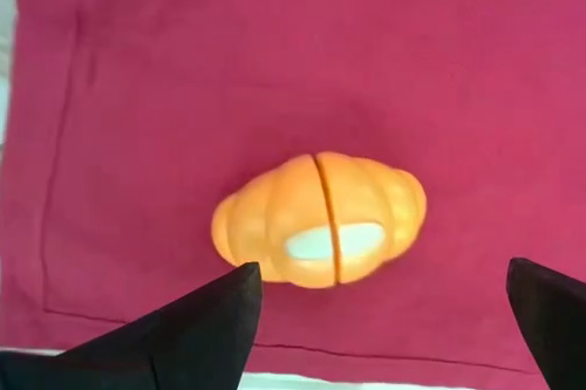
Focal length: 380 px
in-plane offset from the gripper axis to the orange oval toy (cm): 1.8 left, then 1.5 up
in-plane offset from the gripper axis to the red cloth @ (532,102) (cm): 6.5 right, then 4.4 up
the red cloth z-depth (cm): 15.4
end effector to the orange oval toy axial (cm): 0.7
